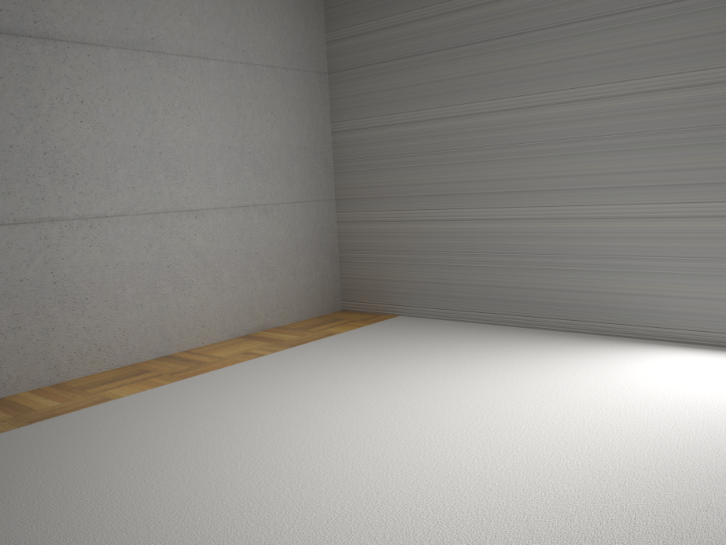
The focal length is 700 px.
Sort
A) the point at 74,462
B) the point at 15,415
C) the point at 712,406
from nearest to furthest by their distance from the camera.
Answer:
the point at 74,462
the point at 712,406
the point at 15,415

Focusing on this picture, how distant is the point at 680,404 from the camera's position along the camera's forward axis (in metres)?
3.60

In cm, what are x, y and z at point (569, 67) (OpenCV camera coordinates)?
(153, -152, 503)

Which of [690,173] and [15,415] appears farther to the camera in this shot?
[690,173]

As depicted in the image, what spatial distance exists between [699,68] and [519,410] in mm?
2613

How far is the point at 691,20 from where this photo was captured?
4456 millimetres

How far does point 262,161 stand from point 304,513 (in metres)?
3.88

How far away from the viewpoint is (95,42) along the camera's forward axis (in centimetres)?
480

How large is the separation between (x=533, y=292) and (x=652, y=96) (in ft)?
5.60

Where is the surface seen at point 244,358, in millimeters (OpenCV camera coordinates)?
(-866, 620, 5145)

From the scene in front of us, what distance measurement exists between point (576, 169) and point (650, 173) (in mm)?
534

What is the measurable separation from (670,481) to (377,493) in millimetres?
1128

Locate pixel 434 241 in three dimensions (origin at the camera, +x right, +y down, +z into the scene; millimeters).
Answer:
(622, -268, 6044)

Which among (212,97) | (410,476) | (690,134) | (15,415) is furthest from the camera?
(212,97)

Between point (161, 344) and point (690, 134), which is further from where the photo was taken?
point (161, 344)

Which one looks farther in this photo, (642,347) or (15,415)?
(642,347)

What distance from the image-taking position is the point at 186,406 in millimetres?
4074

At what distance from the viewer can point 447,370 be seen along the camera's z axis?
4.49 m

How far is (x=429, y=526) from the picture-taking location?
8.26 feet

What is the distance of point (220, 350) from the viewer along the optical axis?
5.44 metres

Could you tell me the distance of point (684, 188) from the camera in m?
4.65

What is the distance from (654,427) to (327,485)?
1.56 m

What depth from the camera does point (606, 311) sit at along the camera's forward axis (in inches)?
202
